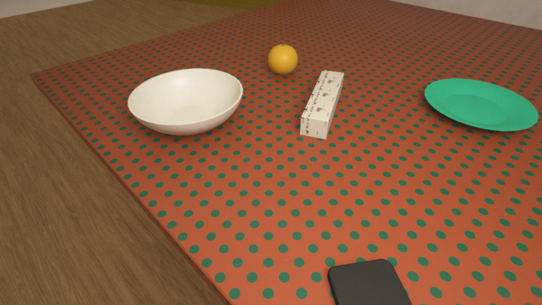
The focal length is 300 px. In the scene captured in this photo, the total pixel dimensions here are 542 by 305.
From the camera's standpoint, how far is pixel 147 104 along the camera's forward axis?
54.6cm

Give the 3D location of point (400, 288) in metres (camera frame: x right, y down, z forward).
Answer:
(0.130, 0.137, 0.305)

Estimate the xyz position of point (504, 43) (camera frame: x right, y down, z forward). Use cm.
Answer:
(62.8, -29.4, 81.9)

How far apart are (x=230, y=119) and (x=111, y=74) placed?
34.7 cm

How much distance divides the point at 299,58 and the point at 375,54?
0.196 meters

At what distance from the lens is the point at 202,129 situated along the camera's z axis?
47.6cm

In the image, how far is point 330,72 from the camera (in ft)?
2.010

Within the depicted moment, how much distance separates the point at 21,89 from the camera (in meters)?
2.166

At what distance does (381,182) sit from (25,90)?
261.3cm

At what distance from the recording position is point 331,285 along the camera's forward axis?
0.310 meters

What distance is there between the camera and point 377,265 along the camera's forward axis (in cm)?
32.5

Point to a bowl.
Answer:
(186,100)

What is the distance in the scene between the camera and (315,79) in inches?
26.35

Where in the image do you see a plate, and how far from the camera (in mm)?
(481, 104), 575 mm

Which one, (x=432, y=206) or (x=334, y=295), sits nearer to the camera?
(x=334, y=295)

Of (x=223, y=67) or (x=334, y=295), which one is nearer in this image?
(x=334, y=295)

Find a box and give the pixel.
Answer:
(322, 105)

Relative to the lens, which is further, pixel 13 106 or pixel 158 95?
pixel 13 106

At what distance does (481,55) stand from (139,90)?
0.799 meters

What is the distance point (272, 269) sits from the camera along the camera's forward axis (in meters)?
0.331
